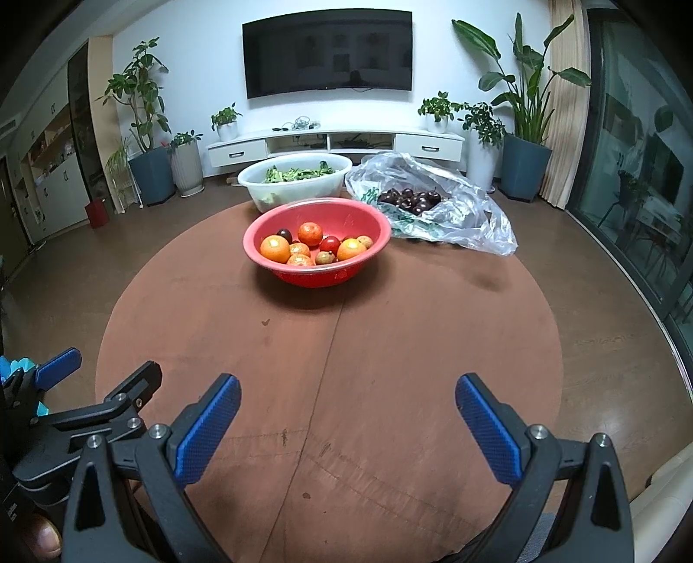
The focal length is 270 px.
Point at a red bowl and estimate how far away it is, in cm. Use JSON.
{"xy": [340, 218], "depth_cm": 41.8}
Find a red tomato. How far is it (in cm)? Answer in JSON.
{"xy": [330, 243], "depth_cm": 36.9}
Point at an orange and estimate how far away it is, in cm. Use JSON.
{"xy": [275, 247], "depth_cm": 31.4}
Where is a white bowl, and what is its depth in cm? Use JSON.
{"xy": [268, 196], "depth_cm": 44.1}
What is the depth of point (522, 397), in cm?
22.1
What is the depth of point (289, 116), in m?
1.82
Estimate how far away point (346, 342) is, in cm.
28.2
